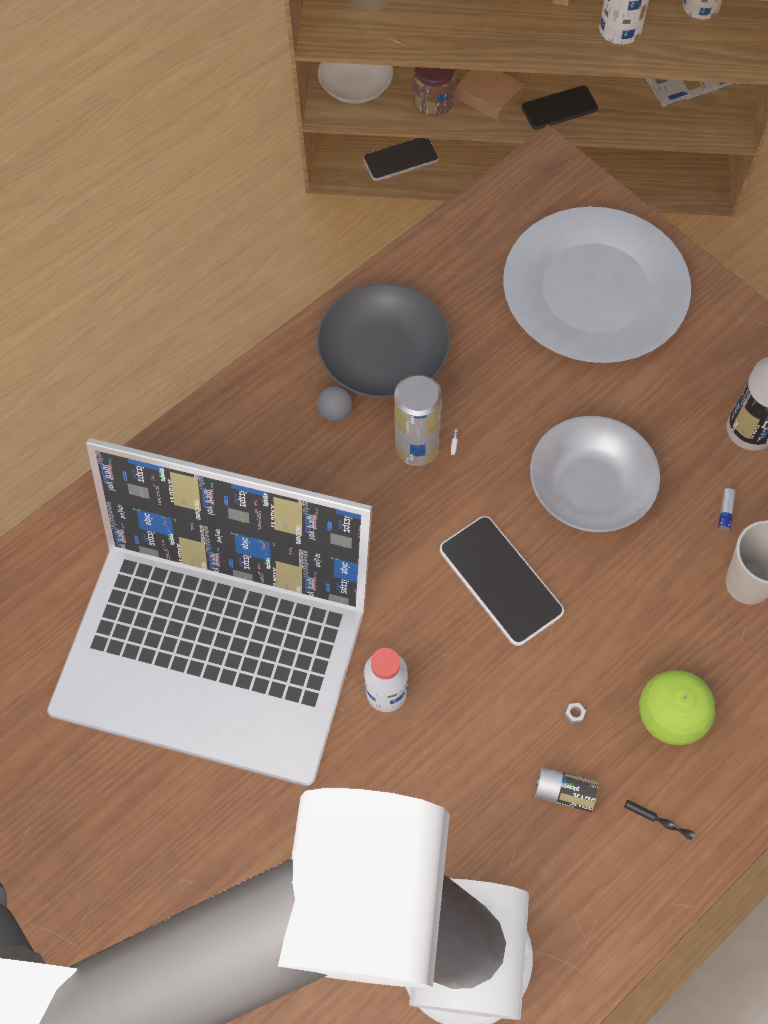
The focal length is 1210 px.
The laptop at column 217, row 614 — depth? (Unit: meters)
Answer:
1.37 m
To pick up the laptop at column 217, row 614, how wide is it across? (Unit: meters)
Answer:
0.31 m
Determine whether the battery at column 566, row 789 is narrower than 0.074 m. True or false?
Answer:
true
real length of the battery at column 566, row 789? (Unit: meters)
Answer:
0.06 m
